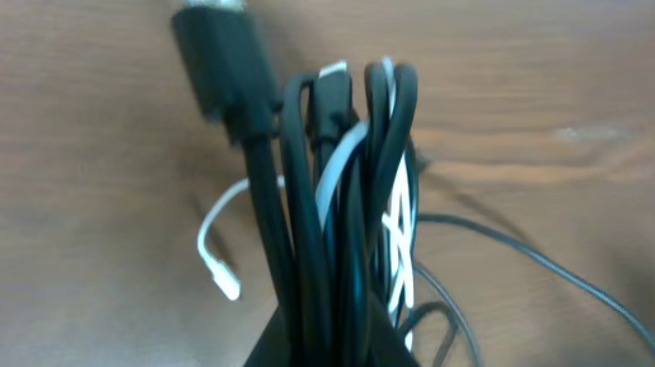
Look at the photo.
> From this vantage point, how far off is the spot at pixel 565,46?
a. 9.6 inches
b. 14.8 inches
b
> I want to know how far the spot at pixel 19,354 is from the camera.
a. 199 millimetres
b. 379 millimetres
a
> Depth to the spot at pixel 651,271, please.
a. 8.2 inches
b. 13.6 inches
b
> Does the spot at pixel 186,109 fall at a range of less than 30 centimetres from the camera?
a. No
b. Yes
b
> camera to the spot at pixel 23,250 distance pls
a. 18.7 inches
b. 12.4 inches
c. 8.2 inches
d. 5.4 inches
c
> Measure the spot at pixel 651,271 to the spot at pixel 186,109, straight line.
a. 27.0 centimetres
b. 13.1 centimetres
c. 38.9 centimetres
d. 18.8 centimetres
c
